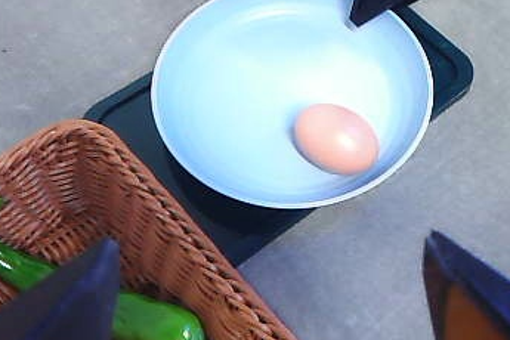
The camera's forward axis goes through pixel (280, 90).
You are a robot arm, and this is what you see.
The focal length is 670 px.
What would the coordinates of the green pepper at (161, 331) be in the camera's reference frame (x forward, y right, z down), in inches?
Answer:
14.6, -2.6, 5.2
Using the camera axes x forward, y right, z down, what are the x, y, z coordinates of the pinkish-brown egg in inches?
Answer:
18.3, 1.5, 1.3
